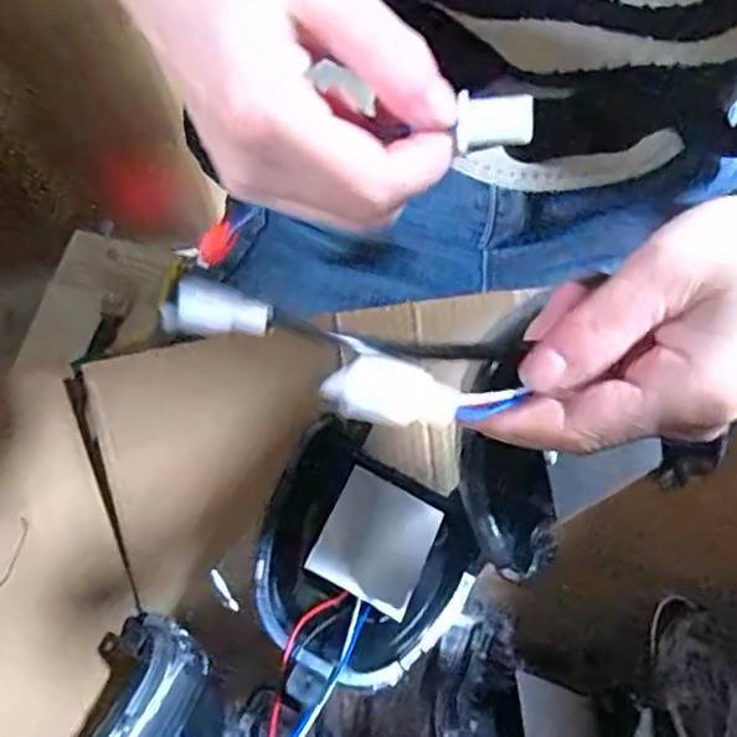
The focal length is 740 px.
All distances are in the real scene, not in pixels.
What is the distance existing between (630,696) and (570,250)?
0.911 ft

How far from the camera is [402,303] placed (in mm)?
465

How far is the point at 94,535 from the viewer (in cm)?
44.0

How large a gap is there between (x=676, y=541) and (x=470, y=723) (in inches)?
7.13

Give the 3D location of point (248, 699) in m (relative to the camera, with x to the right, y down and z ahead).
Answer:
(-0.080, 0.221, 0.492)

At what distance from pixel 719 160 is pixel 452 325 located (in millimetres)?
177

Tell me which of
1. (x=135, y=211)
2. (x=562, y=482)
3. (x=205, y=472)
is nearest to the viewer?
(x=562, y=482)

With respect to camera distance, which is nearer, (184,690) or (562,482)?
(562,482)

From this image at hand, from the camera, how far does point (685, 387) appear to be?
0.630ft

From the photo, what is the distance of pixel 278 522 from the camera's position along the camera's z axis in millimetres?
435

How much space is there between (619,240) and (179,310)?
291 millimetres

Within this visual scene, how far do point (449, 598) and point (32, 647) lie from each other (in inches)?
9.15

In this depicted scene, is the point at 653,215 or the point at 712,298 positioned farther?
the point at 653,215

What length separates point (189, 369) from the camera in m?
0.456

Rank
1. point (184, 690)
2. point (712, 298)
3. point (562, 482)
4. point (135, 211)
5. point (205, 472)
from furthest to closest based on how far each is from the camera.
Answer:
point (135, 211) > point (205, 472) > point (184, 690) > point (562, 482) > point (712, 298)

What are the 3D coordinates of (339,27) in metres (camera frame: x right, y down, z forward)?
(-0.008, -0.089, 0.192)

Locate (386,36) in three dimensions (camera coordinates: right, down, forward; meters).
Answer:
(0.005, -0.087, 0.194)

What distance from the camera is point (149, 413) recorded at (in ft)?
1.459

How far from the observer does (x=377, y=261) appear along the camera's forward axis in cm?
46.8

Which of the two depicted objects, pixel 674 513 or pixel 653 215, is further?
pixel 674 513

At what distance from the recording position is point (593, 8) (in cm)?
26.1

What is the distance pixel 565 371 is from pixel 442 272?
0.888ft

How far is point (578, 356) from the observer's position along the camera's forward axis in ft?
0.664
